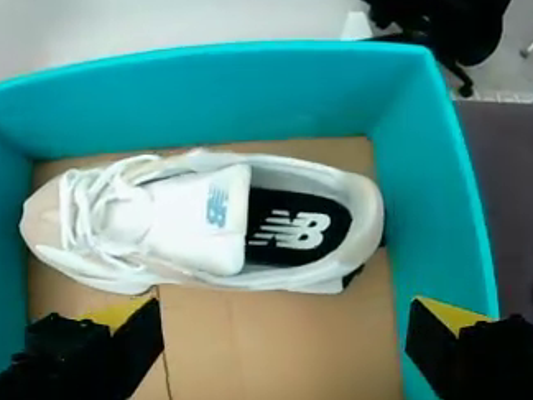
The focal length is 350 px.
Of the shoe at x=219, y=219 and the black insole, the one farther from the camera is the black insole.
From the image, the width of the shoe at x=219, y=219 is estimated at 7.7 cm.
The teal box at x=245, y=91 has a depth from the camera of 24.6 cm.
